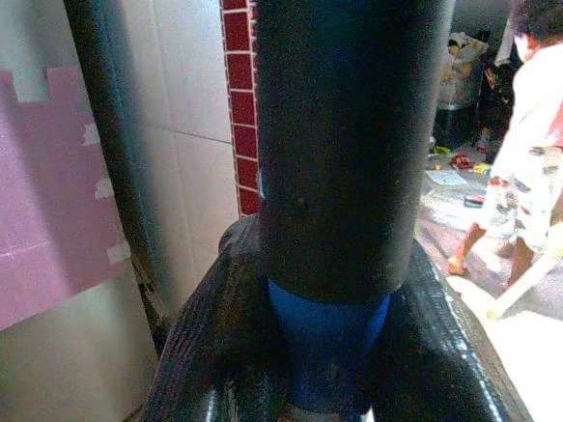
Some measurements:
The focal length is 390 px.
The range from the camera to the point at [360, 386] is 69mm.
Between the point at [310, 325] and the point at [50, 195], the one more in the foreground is the point at [310, 325].
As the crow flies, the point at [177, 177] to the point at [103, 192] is 134mm.
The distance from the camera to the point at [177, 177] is 775mm.
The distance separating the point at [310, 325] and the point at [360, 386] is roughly 18mm.
